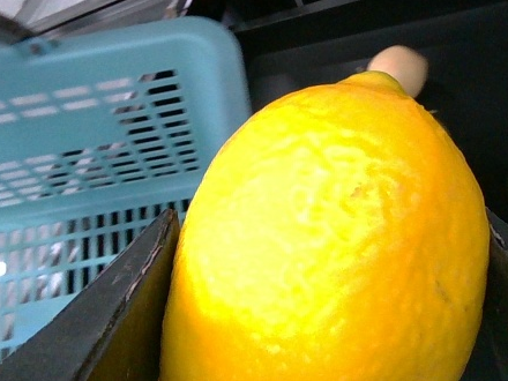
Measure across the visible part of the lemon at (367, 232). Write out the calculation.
Actual span ≈ 5.5 cm
Opposite edges: (180, 232), (488, 232)
Span in the image = 488 − 180 = 308 px
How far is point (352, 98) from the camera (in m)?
0.082
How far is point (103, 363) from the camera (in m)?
0.063
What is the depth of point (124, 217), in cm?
43.0
